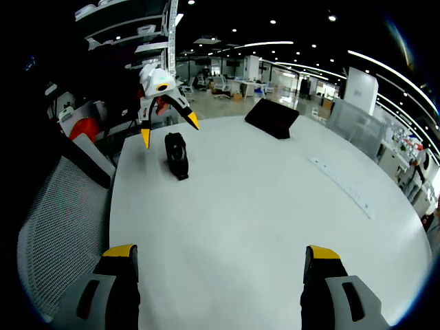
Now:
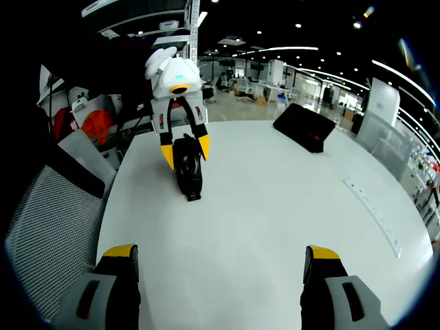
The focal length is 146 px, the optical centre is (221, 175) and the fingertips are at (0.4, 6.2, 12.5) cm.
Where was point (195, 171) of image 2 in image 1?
[182, 157]
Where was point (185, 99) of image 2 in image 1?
[170, 96]
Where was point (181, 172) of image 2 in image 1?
[172, 158]
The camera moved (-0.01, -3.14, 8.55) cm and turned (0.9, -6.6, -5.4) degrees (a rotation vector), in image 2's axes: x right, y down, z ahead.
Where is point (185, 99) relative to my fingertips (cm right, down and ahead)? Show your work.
In image 1: (170, 96)
Lens distortion: too large to triangulate
Depth by eye ~ 22.1 cm
Right of the camera ~ -6.1 cm
Down from the camera ~ -13.0 cm
Offset = (right, down, depth) - fingertips = (-6.1, -13.0, 22.1) - (0.4, 6.2, 12.5) = (-6.5, -19.2, 9.6) cm
If I closed now, would that point be between the fingertips? no
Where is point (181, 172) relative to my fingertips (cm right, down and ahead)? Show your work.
In image 1: (172, 158)
Lens distortion: too large to triangulate
Depth by eye ~ 24.2 cm
Right of the camera ~ -6.9 cm
Down from the camera ~ -0.4 cm
Offset = (right, down, depth) - fingertips = (-6.9, -0.4, 24.2) - (0.4, 6.2, 12.5) = (-7.3, -6.6, 11.7) cm
If I closed now, would that point be between the fingertips? no
